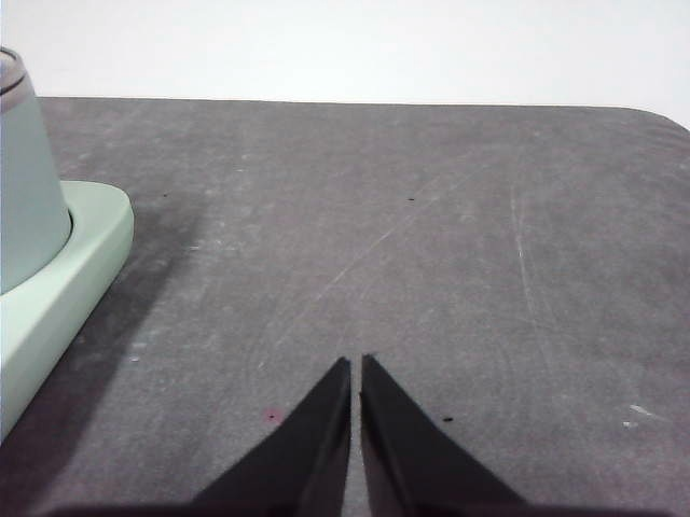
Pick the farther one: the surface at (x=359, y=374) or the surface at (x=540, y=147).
The surface at (x=540, y=147).
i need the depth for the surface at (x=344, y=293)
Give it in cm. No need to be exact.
33 cm.
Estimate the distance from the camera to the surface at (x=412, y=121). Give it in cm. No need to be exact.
63 cm.
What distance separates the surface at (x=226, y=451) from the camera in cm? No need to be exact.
23 cm.
